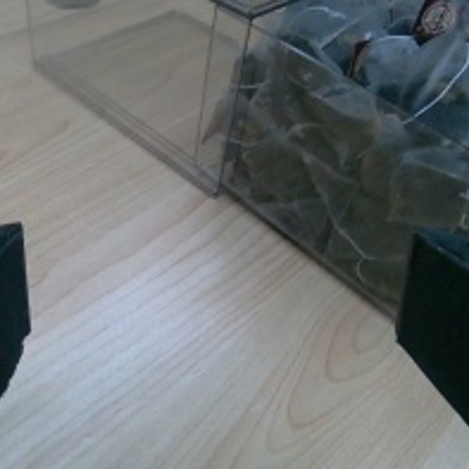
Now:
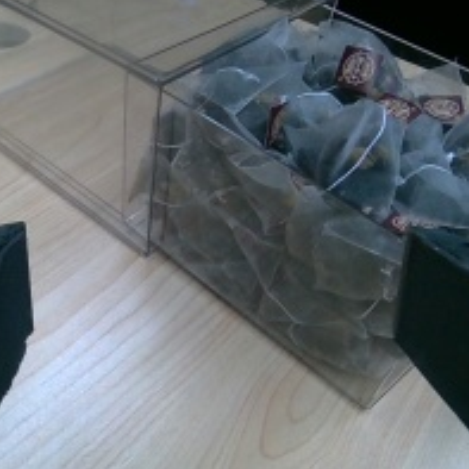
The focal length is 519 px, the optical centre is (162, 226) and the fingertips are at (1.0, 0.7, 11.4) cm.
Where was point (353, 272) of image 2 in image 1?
[431, 200]
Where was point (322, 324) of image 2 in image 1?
[392, 259]
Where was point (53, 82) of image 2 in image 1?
[127, 39]
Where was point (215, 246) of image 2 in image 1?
[287, 184]
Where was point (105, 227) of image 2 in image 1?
[177, 170]
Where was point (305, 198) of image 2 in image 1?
[387, 128]
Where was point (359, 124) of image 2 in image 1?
[443, 59]
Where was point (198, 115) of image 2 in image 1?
[284, 48]
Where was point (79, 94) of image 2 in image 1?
[152, 51]
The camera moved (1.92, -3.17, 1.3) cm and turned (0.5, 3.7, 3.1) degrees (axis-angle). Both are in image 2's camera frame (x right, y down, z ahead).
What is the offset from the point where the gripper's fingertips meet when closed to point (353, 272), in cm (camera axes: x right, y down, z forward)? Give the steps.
Same point in image 1: (431, 200)
Lens distortion: small
Corrected for the turn = (431, 200) rotated by (-0.5, -3.7, -3.1) degrees = (388, 192)
Shift in y = 192 − 272 = -80 px
Pixels from centre = 192 − 226 = -34 px
Depth = (focal length × move down − pixels from centre × move ahead) / shift = (519 × (-3.17) − (-34) × 1.3) / (-80) = (-1645.23 − (-44.2)) / (-80) = -1601.03 / (-80) = 20.0 cm
Right of the camera = (x − centre x) × depth / focal length = (353 − 162) × 20.0 / 519 = 7.4 cm
Down from the camera = (y − centre y) × depth / focal length = (272 − 226) × 20.0 / 519 = 1.8 cm
From the fingertips = (right, down, depth) − fingertips = (7.4, 1.8, 20.0) − (1.0, 0.7, 11.4) = (6.4, 1.1, 8.6) cm
Between the fingers? no
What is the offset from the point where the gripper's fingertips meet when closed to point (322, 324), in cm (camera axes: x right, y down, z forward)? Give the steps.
Same point in image 1: (392, 259)
Lens distortion: small
Corrected for the turn = (392, 259) rotated by (-0.5, -3.7, -3.1) degrees = (355, 251)
Shift in y = 251 − 324 = -73 px
Pixels from centre = 251 − 226 = 25 px
Depth = (focal length × move down − pixels from centre × move ahead) / shift = (519 × (-3.17) − 25 × 1.3) / (-73) = (-1645.23 − 32.5) / (-73) = -1677.73 / (-73) = 23.0 cm
Right of the camera = (x − centre x) × depth / focal length = (322 − 162) × 23.0 / 519 = 7.1 cm
Down from the camera = (y − centre y) × depth / focal length = (324 − 226) × 23.0 / 519 = 4.3 cm
From the fingertips = (right, down, depth) − fingertips = (7.1, 4.3, 23.0) − (1.0, 0.7, 11.4) = (6.1, 3.6, 11.6) cm
Between the fingers? no
